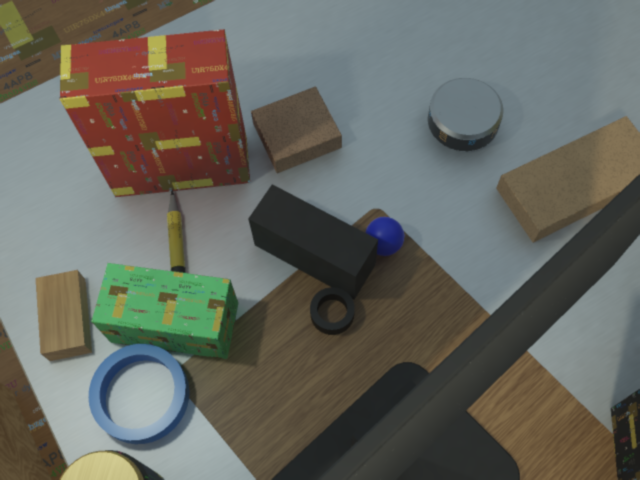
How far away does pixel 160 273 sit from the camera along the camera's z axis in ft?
2.64

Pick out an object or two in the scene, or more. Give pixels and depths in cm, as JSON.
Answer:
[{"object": "can", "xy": [465, 114], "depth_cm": 91.8}]

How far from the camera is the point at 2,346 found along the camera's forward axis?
173.3 centimetres

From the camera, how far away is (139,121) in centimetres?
78.6

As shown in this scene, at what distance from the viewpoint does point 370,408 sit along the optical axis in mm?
809

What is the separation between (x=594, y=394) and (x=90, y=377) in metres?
0.53

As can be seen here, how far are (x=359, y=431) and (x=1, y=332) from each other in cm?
141.4

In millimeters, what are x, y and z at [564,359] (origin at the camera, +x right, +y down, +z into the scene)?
(256, 125, 836)

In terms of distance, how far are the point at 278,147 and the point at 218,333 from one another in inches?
9.59

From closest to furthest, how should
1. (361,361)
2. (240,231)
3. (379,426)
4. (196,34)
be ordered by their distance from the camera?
(379,426) < (196,34) < (361,361) < (240,231)

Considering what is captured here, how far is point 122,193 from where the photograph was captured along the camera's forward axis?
36.09 inches

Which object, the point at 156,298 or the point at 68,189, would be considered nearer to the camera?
the point at 156,298

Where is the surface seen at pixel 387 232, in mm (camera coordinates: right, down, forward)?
(72, -8, 852)

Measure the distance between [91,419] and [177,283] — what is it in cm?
17.0

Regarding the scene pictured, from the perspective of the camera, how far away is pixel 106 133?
0.80m

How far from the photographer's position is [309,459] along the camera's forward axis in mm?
790

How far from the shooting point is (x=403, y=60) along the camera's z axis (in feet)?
3.26

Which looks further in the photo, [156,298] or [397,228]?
[397,228]
